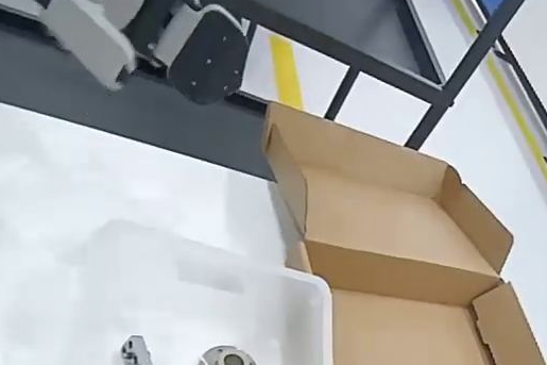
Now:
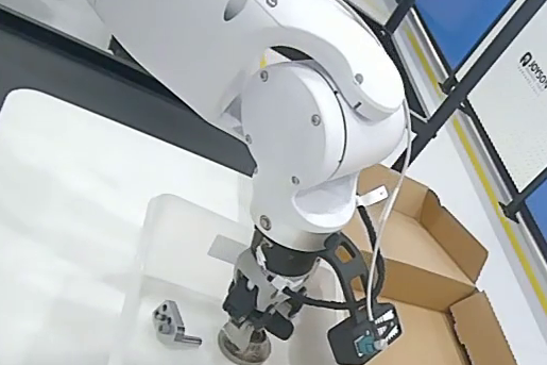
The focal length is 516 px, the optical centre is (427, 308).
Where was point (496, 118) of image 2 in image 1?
[539, 64]
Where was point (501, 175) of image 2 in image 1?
[546, 125]
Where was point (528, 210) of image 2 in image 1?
out of view
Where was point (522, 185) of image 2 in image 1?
out of view
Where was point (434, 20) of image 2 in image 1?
out of view
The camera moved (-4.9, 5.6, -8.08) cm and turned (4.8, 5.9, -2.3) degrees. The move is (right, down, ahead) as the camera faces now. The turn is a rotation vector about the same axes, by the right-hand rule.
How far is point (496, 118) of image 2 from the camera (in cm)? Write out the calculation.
Match in image 1: (539, 64)
Lens distortion: too large to triangulate
Depth ≈ 420.2 cm
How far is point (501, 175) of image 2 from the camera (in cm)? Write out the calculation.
Match in image 1: (546, 125)
Lens distortion: small
Without the rotation = (546, 125) rotated by (-4.8, -5.9, 2.3) degrees = (495, 179)
Shift in x = 495 - 501 = -6 px, too small to triangulate
Depth ≈ 397.6 cm
